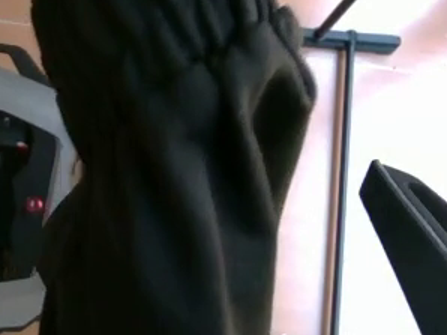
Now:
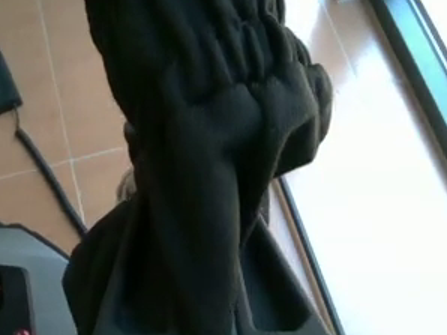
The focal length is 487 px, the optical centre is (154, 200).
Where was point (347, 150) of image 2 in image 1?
[425, 138]
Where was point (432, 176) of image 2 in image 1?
out of view
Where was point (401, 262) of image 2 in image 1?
hidden
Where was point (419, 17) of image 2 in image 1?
out of view
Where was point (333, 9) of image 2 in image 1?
out of view
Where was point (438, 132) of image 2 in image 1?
out of view
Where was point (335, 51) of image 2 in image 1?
out of view
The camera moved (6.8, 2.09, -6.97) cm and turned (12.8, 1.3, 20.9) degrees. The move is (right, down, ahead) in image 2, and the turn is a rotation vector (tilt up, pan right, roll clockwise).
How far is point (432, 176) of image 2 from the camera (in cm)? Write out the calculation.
Match in image 1: out of view, so can't triangulate
Depth by eye ≈ 122.6 cm
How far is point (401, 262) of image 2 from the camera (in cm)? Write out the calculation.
Match in image 1: hidden, so can't triangulate
Depth by eye ≈ 115.9 cm
